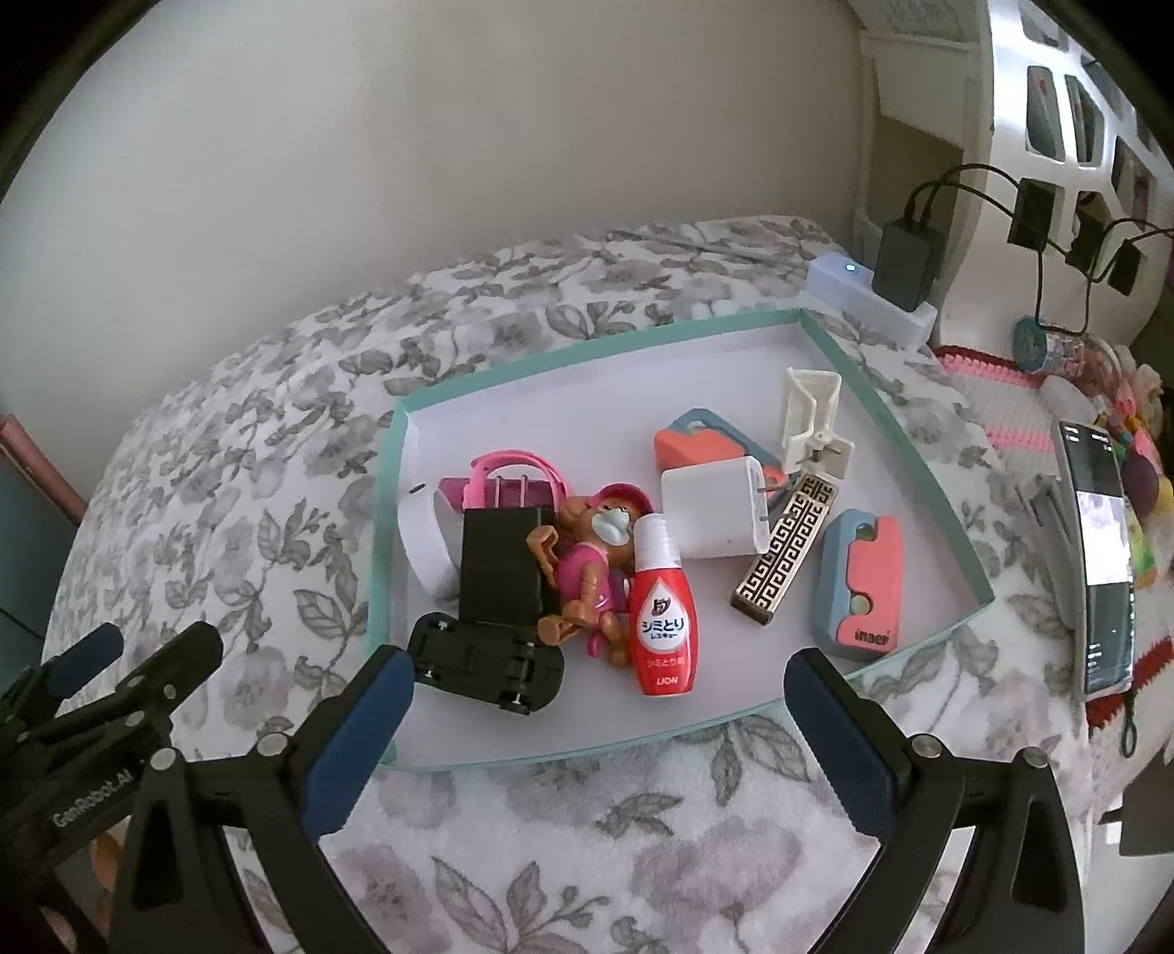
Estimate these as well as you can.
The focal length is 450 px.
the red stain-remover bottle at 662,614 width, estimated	2.5 cm
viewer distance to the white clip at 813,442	19.1 cm
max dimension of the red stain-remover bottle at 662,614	7.3 cm
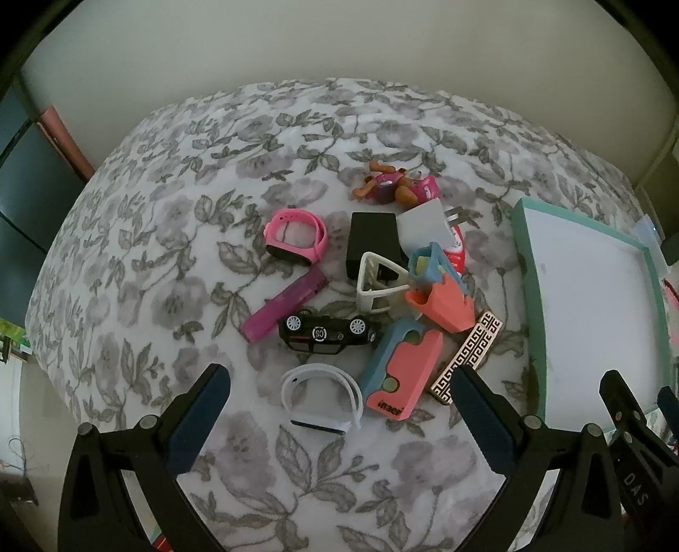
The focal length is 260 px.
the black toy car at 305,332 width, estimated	2.6 cm
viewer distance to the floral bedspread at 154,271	24.0 cm
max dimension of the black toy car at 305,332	6.5 cm
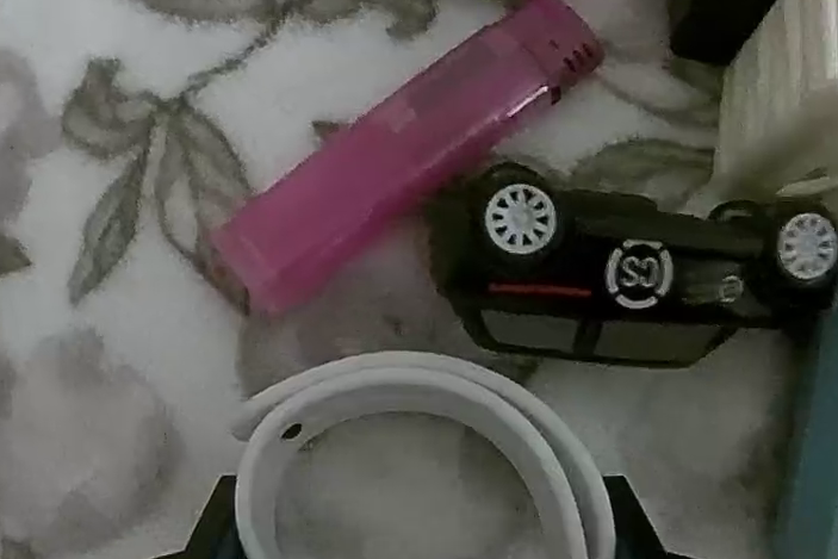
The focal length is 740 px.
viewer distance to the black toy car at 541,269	10.1 cm
